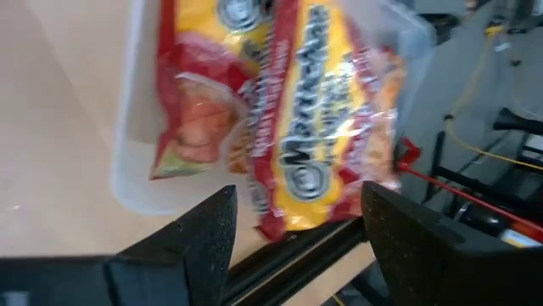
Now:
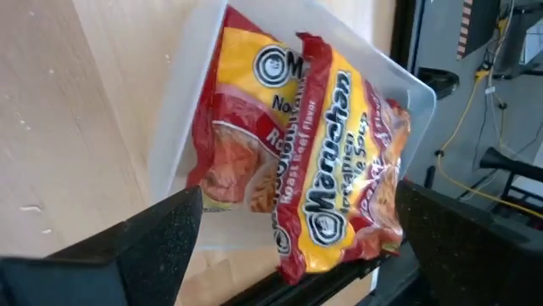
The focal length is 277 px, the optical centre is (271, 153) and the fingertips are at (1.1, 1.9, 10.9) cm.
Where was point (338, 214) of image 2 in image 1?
[320, 167]
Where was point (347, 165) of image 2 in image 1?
[327, 112]
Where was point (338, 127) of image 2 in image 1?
[311, 69]
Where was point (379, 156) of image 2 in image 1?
[367, 103]
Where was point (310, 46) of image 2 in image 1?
out of view
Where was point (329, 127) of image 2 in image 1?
[301, 69]
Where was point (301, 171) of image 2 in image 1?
[275, 121]
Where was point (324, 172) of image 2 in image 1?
[301, 120]
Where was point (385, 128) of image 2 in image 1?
[373, 72]
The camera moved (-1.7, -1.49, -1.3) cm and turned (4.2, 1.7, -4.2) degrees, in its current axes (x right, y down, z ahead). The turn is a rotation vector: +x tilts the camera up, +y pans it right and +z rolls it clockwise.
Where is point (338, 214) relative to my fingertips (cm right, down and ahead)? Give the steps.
Match in image 1: (320, 167)
Lens distortion: small
Corrected for the turn = (320, 167) rotated by (-4.2, -1.7, 4.2) degrees = (310, 191)
Parallax in x = 310 − 338 = -28 px
Pixels from centre = 310 − 271 = 39 px
Depth = (focal length × move right − pixels from centre × move ahead) / parallax = (277 × (-1.7) − 39 × (-1.3)) / (-28) = (-470.9 − (-50.7)) / (-28) = -420.2 / (-28) = 15.0 cm
Right of the camera = (x − centre x) × depth / focal length = (338 − 271) × 15.0 / 277 = 3.6 cm
Down from the camera = (y − centre y) × depth / focal length = (214 − 153) × 15.0 / 277 = 3.3 cm
From the fingertips = (right, down, depth) − fingertips = (3.6, 3.3, 15.0) − (1.1, 1.9, 10.9) = (2.5, 1.4, 4.1) cm
Between the fingers? no
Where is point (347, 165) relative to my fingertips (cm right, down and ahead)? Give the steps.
Match in image 1: (327, 112)
Lens distortion: small
Corrected for the turn = (327, 112) rotated by (-4.2, -1.7, 4.2) degrees = (320, 137)
Parallax in y = 137 − 165 = -28 px
Pixels from centre = 137 − 153 = -16 px
Depth = (focal length × move down − pixels from centre × move ahead) / parallax = (277 × (-1.49) − (-16) × (-1.3)) / (-28) = (-412.73 − 20.8) / (-28) = -433.53 / (-28) = 15.5 cm
Right of the camera = (x − centre x) × depth / focal length = (347 − 271) × 15.5 / 277 = 4.3 cm
Down from the camera = (y − centre y) × depth / focal length = (165 − 153) × 15.5 / 277 = 0.7 cm
From the fingertips = (right, down, depth) − fingertips = (4.3, 0.7, 15.5) − (1.1, 1.9, 10.9) = (3.2, -1.2, 4.6) cm
Between the fingers? no
